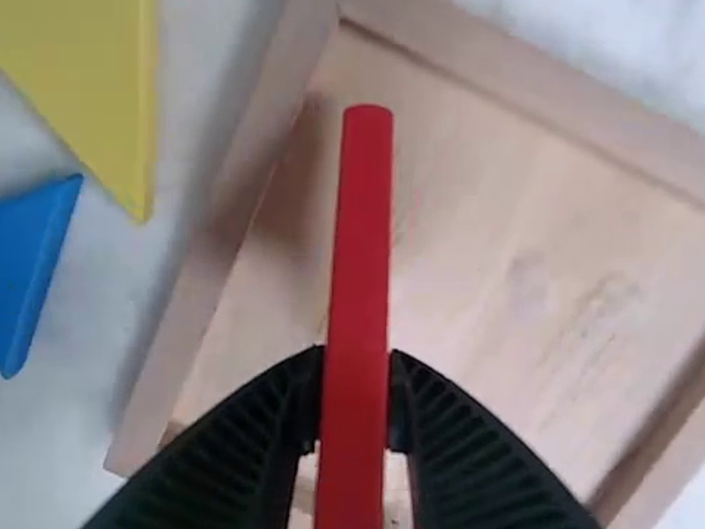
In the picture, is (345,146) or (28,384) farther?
(28,384)

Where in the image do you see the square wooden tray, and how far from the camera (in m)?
(232, 207), 0.127 m

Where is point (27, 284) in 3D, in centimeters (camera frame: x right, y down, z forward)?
(-6.5, 0.4, 13.6)

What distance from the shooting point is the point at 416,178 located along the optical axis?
0.418 feet

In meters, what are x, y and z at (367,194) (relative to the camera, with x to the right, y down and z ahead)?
(0.003, -0.011, 0.107)

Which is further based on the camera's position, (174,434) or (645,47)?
(174,434)

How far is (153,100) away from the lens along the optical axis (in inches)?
4.98

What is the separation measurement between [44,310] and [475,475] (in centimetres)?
10.0

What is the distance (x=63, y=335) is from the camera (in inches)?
5.75

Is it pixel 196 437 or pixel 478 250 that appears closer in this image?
pixel 196 437

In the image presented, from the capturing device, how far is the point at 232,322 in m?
0.141

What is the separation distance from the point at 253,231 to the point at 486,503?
7.1 cm

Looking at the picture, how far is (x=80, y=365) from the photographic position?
149mm

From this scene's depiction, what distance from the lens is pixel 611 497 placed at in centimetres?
14.8

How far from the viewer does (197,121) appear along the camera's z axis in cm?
12.8

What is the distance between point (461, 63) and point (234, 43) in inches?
1.62

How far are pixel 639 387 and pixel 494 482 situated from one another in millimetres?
63

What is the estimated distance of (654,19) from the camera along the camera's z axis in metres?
0.117
